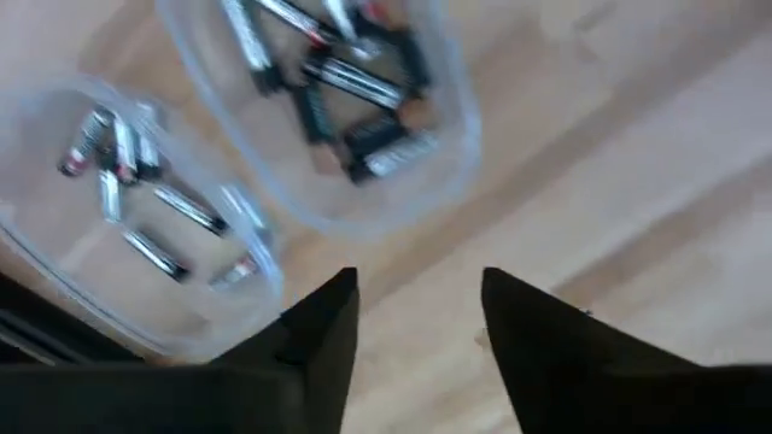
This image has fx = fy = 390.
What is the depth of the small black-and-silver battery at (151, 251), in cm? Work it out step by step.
Physical size: about 4.3 cm
Endpoints: (126, 231), (185, 277)
Apparent size = sqrt((185 - 126)^2 + (277 - 231)^2) = 75 px
Depth = focal length * physical size / apparent size = 390 * 4.3 / 75 = 22.4 cm
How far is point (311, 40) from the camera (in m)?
0.184
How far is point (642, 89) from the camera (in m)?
0.206
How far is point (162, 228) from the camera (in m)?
0.233
